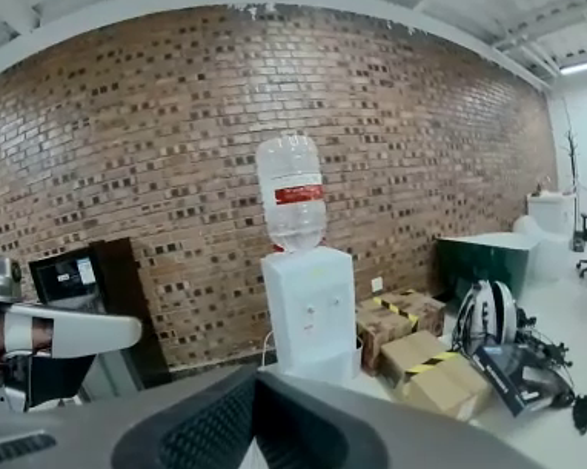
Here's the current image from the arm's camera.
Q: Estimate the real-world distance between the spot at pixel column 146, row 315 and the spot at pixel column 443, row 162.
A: 7.9 ft
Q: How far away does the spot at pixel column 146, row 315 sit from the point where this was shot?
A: 3.6 ft
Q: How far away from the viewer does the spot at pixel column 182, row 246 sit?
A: 4.0 ft
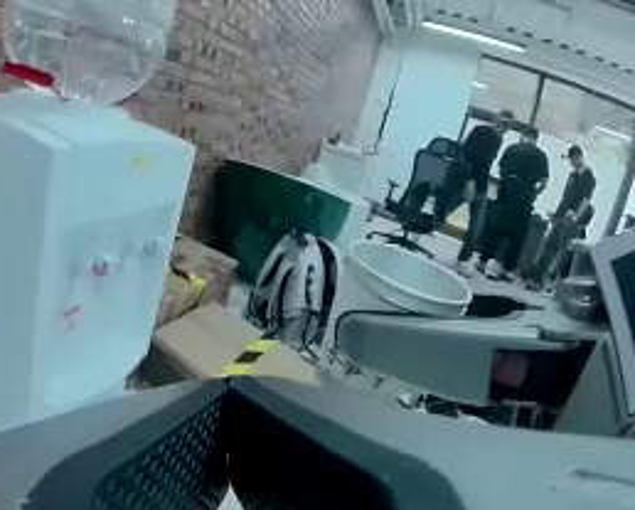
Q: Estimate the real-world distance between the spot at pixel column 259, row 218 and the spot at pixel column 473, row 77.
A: 13.3 ft
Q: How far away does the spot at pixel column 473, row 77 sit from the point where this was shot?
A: 14.6 ft
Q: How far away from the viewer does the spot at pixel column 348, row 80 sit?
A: 11.9 ft
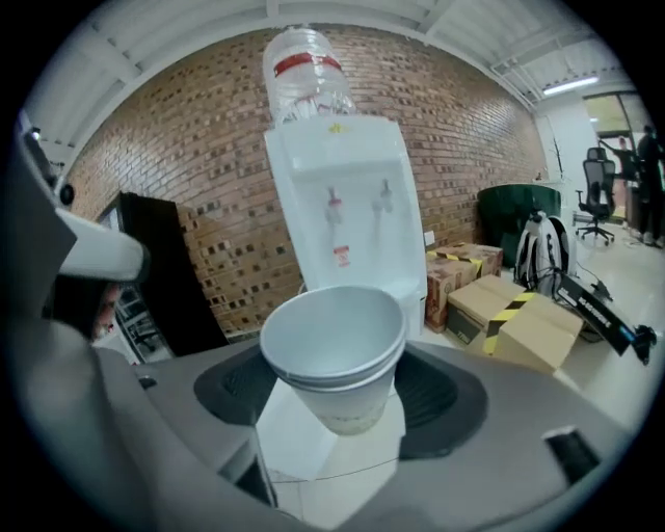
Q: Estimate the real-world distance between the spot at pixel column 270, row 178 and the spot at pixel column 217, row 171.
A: 1.1 ft
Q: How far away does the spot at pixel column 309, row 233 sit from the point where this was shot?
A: 0.9 ft
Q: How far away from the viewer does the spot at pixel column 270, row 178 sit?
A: 2.5 ft
